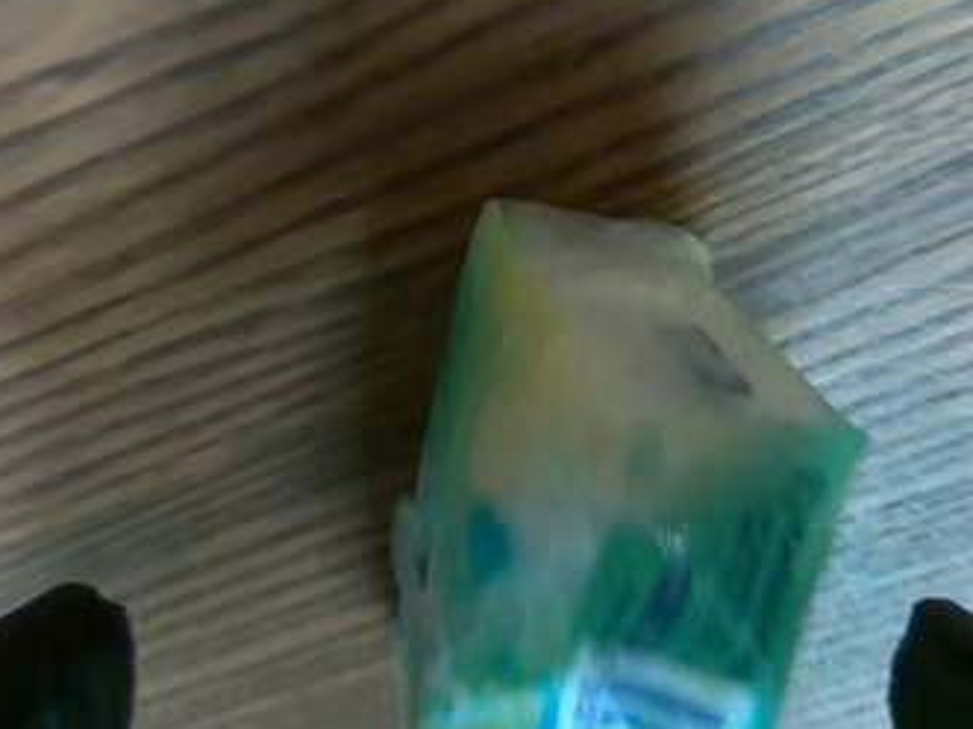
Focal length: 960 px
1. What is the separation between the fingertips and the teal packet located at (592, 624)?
2.3 centimeters
